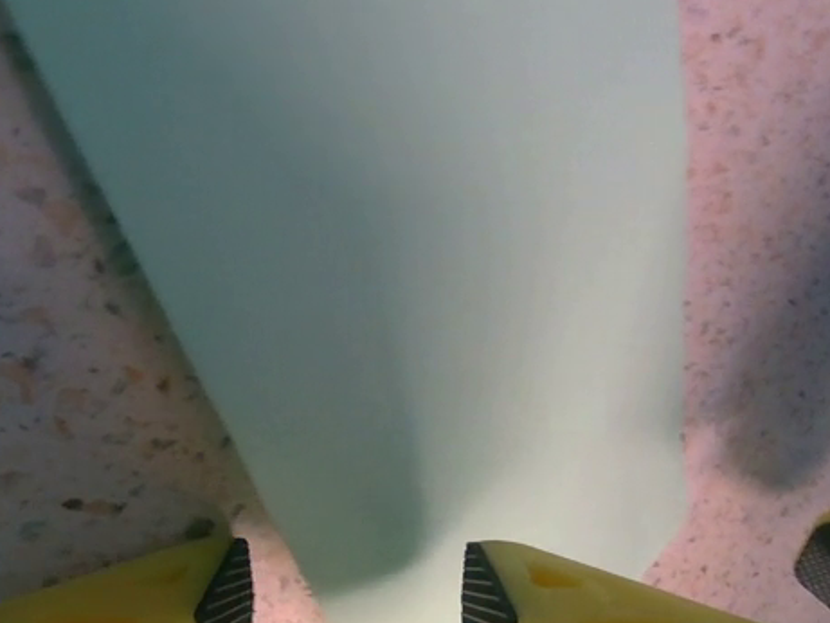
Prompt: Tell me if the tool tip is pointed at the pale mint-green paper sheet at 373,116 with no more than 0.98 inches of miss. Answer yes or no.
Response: No.

